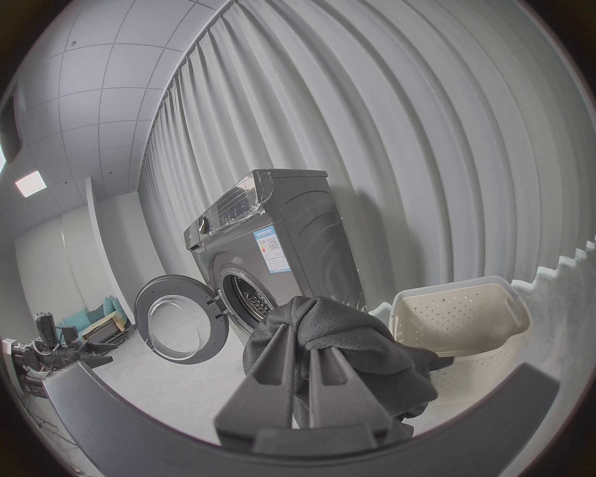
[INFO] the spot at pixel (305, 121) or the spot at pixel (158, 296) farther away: The spot at pixel (305, 121)
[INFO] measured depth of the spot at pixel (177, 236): 77.9 in
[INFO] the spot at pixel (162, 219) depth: 87.5 in
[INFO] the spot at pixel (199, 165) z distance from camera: 48.0 in
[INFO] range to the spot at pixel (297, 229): 15.7 in
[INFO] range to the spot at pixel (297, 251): 14.8 in
